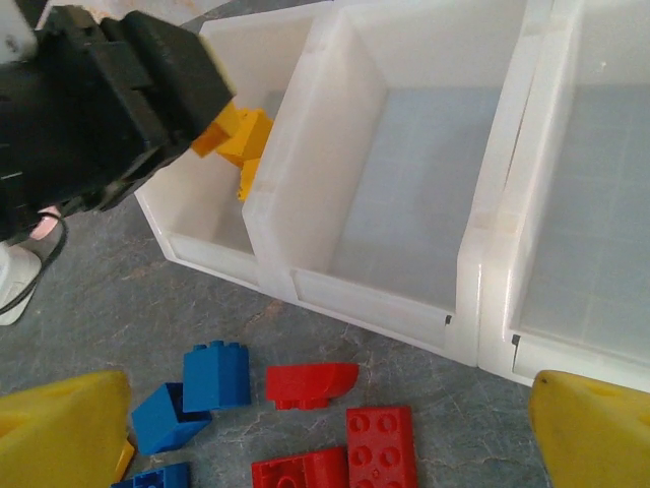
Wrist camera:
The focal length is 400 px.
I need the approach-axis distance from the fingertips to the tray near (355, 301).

10.9cm more.

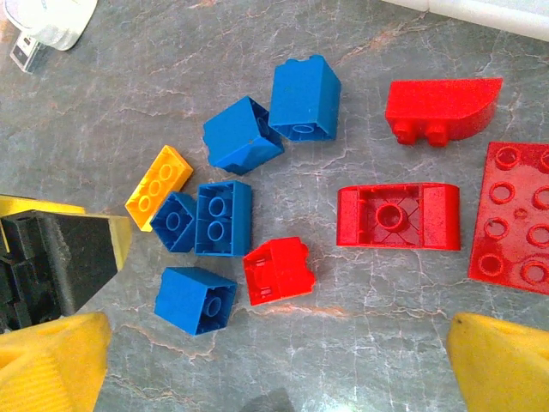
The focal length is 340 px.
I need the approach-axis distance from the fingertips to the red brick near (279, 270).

7.5cm more.

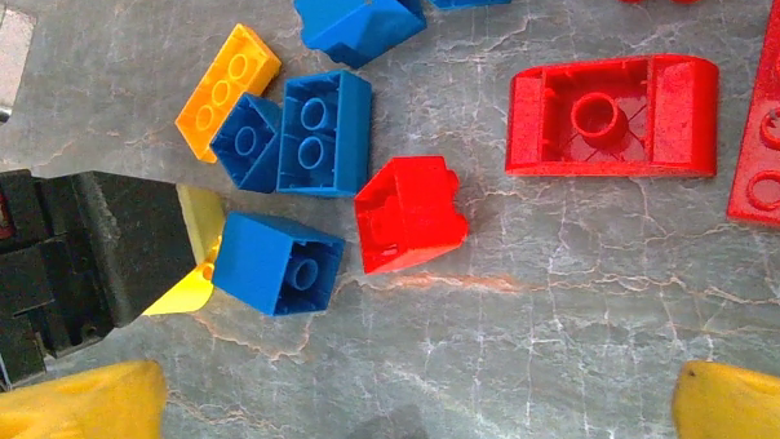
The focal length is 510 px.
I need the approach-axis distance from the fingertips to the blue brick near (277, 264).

9.2cm more.

